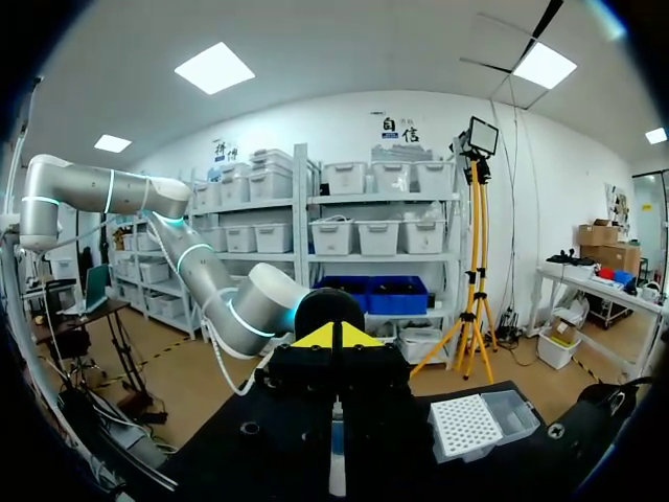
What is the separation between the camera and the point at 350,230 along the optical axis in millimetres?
1484

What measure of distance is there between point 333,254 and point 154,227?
3.906 feet

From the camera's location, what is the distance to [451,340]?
1.442m

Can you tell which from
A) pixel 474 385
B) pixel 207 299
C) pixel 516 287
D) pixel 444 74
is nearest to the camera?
pixel 207 299

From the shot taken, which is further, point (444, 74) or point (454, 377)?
point (444, 74)

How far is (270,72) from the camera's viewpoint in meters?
1.531

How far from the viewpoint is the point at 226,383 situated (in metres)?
1.287

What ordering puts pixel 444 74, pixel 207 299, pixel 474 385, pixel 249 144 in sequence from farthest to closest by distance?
pixel 249 144
pixel 444 74
pixel 474 385
pixel 207 299

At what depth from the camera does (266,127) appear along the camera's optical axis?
7.043ft

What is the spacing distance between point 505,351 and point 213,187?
310.1 centimetres

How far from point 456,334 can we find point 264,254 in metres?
1.606

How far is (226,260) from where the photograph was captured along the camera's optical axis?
221.7 cm

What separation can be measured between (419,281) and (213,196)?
196.0 cm

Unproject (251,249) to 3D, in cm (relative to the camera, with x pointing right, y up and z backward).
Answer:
(-74.8, -4.2, -178.1)

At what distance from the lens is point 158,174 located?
249.4cm

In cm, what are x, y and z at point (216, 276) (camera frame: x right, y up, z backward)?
(-23.3, -6.1, -37.2)

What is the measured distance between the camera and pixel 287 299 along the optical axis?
33.7 centimetres

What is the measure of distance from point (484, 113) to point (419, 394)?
9.059 feet

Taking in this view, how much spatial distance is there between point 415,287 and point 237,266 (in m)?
1.782

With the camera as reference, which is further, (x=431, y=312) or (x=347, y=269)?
(x=347, y=269)

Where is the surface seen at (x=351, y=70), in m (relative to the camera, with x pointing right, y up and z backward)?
(0.118, 1.629, -1.597)

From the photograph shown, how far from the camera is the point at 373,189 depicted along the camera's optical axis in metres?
1.603

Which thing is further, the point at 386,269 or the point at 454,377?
the point at 386,269
